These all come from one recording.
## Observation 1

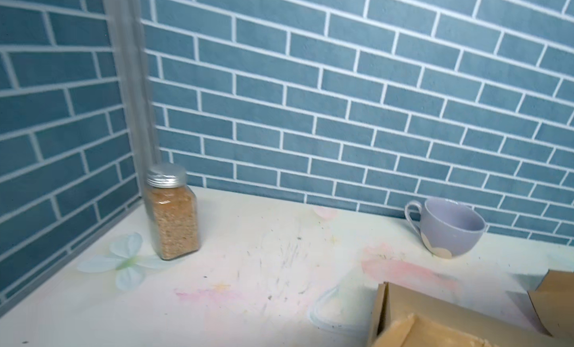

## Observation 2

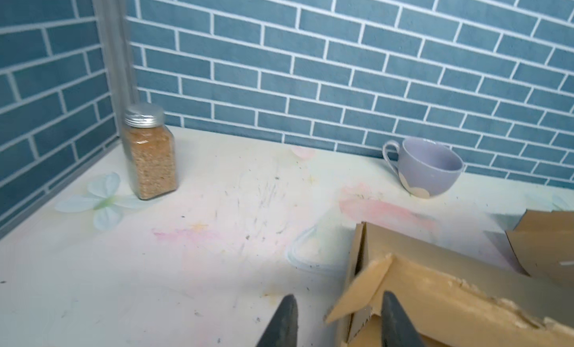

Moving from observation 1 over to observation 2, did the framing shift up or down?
down
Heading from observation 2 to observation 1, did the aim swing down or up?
up
